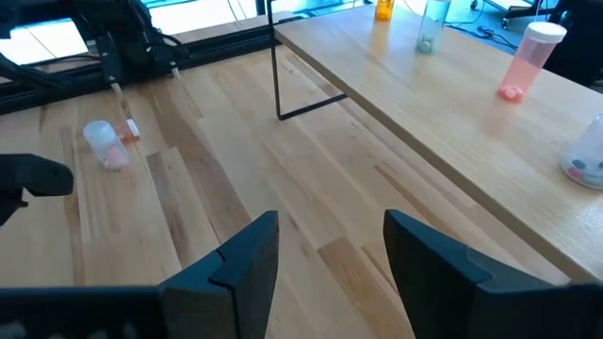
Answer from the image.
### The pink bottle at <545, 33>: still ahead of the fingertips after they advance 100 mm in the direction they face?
Yep.

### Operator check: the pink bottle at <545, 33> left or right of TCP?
Right.

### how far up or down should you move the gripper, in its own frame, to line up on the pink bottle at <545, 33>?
Up: 73 mm.

